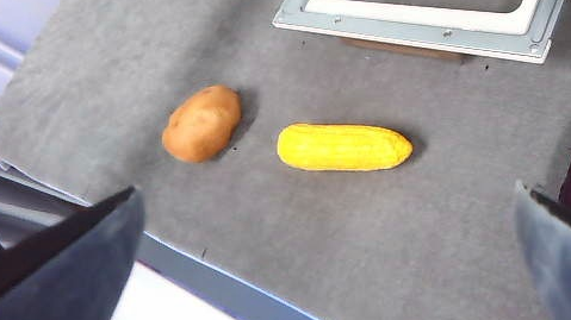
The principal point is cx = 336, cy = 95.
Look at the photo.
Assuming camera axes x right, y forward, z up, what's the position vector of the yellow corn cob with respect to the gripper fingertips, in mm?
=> (-22, 351, -21)
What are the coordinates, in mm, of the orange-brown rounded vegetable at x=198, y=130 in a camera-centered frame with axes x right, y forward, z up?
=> (-142, 554, -35)
